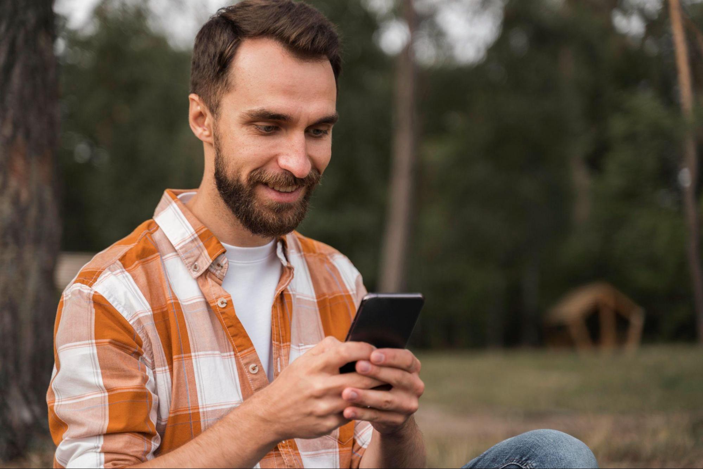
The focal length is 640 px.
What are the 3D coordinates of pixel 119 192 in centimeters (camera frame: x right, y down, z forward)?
(-696, -125, 1916)

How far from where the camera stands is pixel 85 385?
1.58 metres

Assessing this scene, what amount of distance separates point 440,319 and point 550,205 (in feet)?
17.6

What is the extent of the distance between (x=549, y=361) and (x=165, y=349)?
11.4 metres

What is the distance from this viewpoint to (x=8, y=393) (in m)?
3.00

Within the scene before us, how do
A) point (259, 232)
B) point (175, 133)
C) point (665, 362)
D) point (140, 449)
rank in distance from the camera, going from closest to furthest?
point (140, 449), point (259, 232), point (665, 362), point (175, 133)

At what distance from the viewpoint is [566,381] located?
29.8 ft

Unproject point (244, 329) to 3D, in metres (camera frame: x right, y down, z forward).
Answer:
(-0.31, 0.28, 1.88)

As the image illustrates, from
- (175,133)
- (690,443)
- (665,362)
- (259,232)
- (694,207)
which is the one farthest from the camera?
(175,133)

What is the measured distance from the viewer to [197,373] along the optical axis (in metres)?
1.79

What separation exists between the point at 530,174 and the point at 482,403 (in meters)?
13.5

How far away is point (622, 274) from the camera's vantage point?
20469 millimetres

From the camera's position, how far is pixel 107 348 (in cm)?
161

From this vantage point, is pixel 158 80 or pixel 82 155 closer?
pixel 158 80

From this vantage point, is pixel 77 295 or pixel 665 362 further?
pixel 665 362

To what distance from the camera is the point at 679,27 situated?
4.62 meters

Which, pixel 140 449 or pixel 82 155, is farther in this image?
pixel 82 155

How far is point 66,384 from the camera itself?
1591 mm

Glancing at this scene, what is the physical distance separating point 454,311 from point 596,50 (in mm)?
9414

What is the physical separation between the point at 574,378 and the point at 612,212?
8315 millimetres

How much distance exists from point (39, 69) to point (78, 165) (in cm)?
1979

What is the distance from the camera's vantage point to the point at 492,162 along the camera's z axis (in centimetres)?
1995

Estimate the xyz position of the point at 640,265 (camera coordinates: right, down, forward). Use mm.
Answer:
(7872, 842, 17406)
